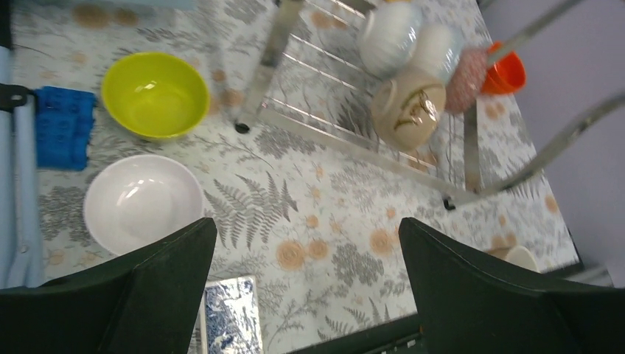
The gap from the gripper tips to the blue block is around 32.5 centimetres.
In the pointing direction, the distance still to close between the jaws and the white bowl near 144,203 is 12.9 centimetres.
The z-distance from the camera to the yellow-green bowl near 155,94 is 40.3 centimetres.
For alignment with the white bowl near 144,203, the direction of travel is left.
